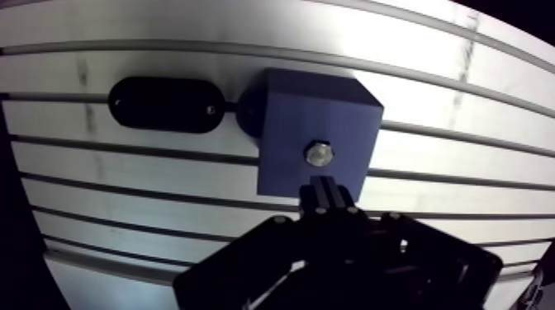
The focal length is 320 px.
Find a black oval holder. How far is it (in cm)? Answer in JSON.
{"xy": [165, 104], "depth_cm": 24.7}
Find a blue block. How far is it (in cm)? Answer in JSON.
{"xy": [289, 124], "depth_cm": 19.5}
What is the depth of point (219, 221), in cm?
32.3
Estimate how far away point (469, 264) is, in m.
0.096
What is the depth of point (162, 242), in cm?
34.1
